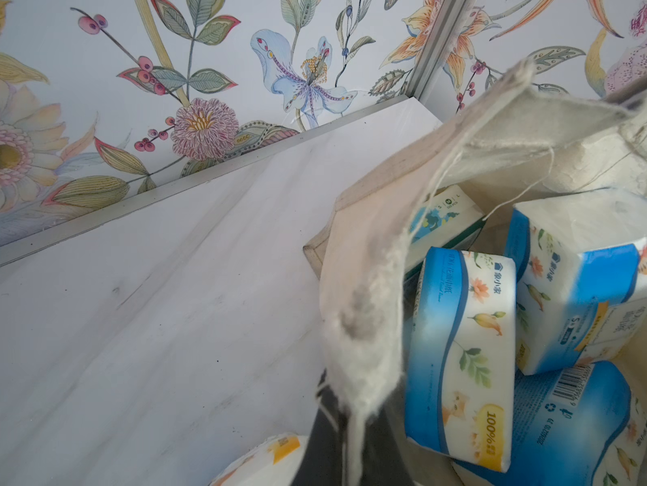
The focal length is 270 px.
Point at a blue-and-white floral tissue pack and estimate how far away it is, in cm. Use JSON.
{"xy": [601, 248], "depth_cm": 16.9}
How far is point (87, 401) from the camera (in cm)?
22.8
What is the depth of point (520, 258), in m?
0.201
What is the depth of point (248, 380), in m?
0.264
